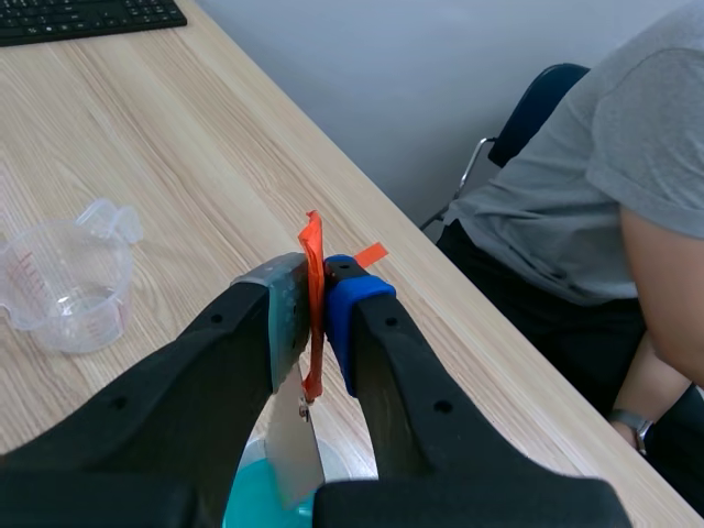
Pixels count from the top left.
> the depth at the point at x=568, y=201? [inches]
24.9 in
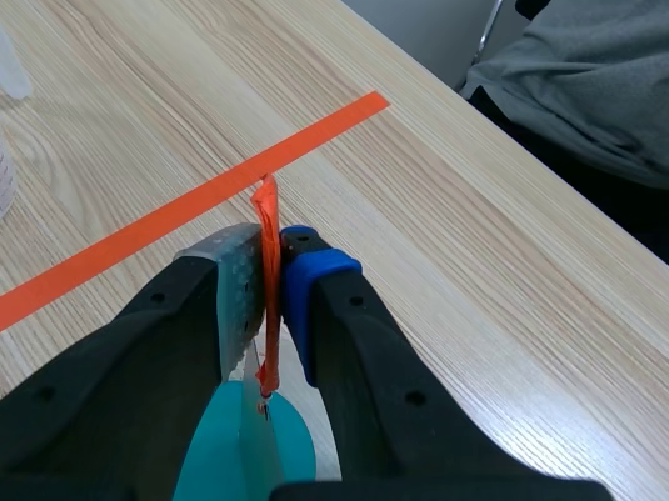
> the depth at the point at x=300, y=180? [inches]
14.0 in
